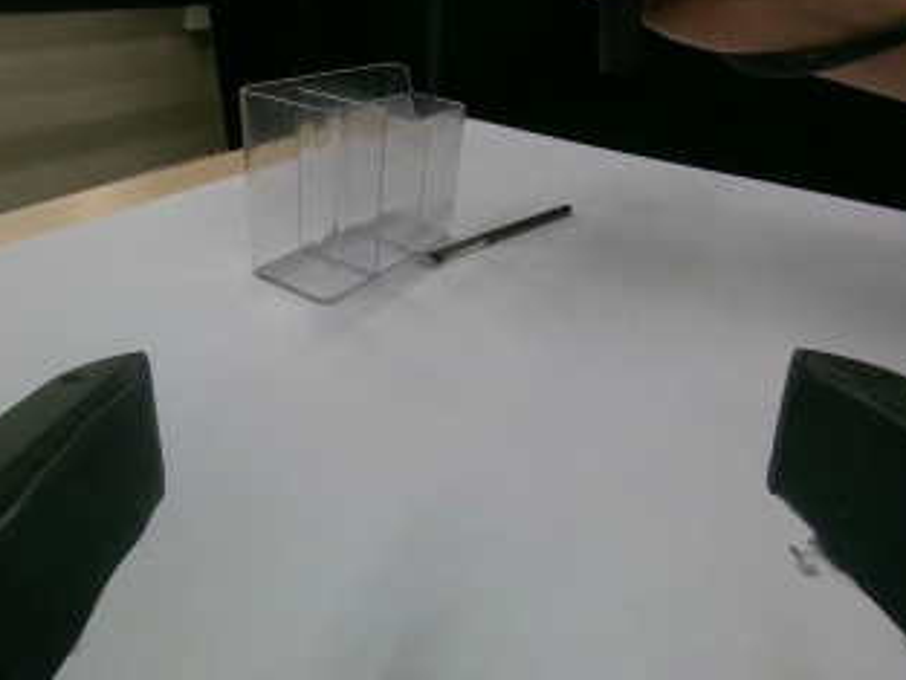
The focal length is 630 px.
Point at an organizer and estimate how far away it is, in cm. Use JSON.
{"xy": [354, 140], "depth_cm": 29.9}
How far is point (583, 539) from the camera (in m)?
0.212
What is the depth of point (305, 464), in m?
0.233
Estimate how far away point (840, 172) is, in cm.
71.7
